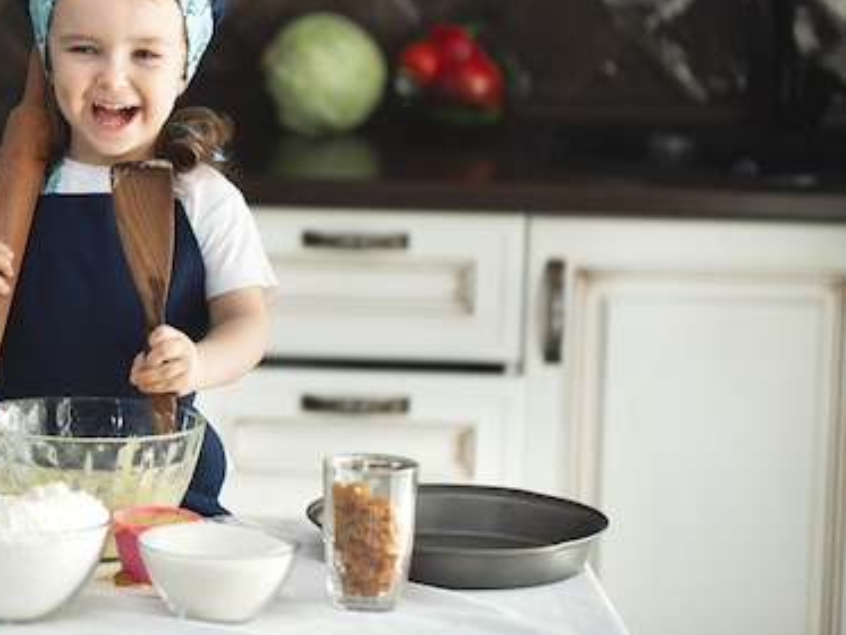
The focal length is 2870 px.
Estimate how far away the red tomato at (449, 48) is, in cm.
421.0
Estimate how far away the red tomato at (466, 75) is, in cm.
416.9
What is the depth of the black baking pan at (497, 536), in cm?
225.3
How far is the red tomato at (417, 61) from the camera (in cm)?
421.5
